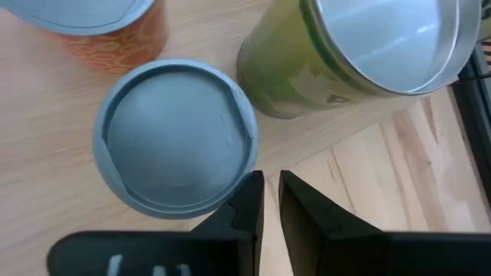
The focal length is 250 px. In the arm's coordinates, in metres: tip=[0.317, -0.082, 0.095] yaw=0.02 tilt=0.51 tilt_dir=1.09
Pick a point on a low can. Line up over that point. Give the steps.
Low can: at (176, 138)
Going straight down, the gripper lands at: (241, 174)
Error right in the picture ≈ -0.041 m
Error up in the picture ≈ 0.018 m
Picture right, in the arm's axes = (cos(yaw), sin(yaw)) = (cos(0.02), sin(0.02)) = (1.000, 0.020)
Picture up, in the arm's axes = (-sin(yaw), cos(yaw)) = (-0.020, 1.000)
Move = error right × picture right + error up × picture up = -0.041 × (1.000, 0.020) + 0.018 × (-0.020, 1.000) = (-0.041, 0.017) m
Target = tip + move = (0.317, -0.082) + (-0.041, 0.017) = (0.276, -0.065) m
Distance to move = √((-0.041)² + 0.017²) = 0.044 m
Already lined up (within 0.02 m)? 0.044 ≥ 0.02, so no
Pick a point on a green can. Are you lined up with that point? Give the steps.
Green can: at (360, 46)
Going straight down, the gripper lands at: (241, 174)
Error right in the picture ≈ 0.013 m
Error up in the picture ≈ 0.043 m
Picture right, in the arm's axes = (cos(yaw), sin(yaw)) = (cos(0.02), sin(0.02)) = (1.000, 0.020)
Picture up, in the arm's axes = (-sin(yaw), cos(yaw)) = (-0.020, 1.000)
Move = error right × picture right + error up × picture up = 0.013 × (1.000, 0.020) + 0.043 × (-0.020, 1.000) = (0.012, 0.043) m
Target = tip + move = (0.317, -0.082) + (0.012, 0.043) = (0.329, -0.039) m
Distance to move = √(0.012² + 0.043²) = 0.045 m
Lined up (within 0.02 m)? 0.045 ≥ 0.02, so no
